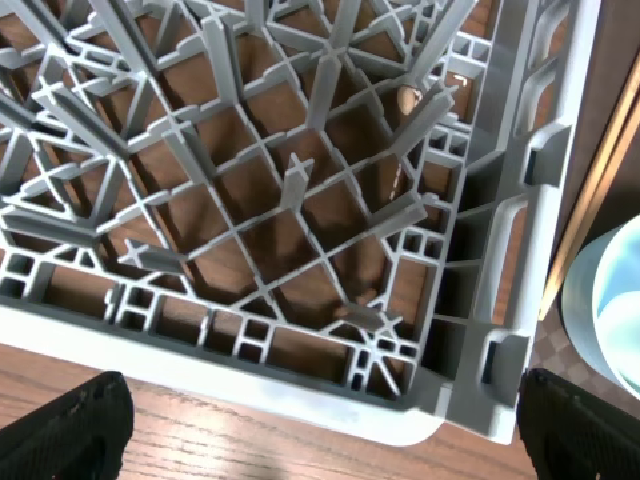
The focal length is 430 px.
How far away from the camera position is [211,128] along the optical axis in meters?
0.271

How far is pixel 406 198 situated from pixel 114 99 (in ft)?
0.622

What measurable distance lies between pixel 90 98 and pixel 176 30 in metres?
0.069

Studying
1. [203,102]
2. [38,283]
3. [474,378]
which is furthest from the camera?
[203,102]

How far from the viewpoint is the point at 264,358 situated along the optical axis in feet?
0.836

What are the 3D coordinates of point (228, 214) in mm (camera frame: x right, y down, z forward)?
(-56, -16, 265)

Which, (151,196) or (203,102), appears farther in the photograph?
(203,102)

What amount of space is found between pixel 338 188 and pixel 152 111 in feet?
0.408

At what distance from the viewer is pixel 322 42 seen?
27.4 cm

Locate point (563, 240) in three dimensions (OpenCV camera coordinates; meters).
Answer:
(0.160, 0.000, 0.283)

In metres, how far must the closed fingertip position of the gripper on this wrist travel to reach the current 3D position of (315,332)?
0.161

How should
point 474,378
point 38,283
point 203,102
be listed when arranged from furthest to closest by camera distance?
1. point 203,102
2. point 38,283
3. point 474,378

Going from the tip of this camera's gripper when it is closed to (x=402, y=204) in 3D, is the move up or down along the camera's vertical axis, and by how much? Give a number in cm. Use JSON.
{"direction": "up", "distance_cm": 5.1}

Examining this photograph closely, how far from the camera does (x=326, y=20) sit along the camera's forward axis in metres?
0.279

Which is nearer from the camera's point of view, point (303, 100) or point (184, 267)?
point (184, 267)

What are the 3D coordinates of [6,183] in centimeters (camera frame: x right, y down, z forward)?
(-18.0, -3.2, 24.6)

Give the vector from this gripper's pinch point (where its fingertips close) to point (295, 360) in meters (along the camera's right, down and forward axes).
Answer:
(-0.014, 0.039, 0.165)

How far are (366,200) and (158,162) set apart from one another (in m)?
0.131

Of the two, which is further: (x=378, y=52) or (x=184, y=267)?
(x=378, y=52)

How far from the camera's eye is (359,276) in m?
0.271

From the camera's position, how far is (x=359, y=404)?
0.768 feet

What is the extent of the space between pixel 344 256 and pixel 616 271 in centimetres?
18.2

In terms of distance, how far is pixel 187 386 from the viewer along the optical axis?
0.766 ft

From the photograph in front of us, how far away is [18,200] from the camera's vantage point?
242 millimetres

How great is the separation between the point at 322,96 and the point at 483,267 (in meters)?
0.138

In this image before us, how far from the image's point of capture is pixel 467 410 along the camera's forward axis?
0.192 m

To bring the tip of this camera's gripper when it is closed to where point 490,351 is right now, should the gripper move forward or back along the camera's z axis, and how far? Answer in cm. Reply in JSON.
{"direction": "forward", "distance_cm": 10.0}
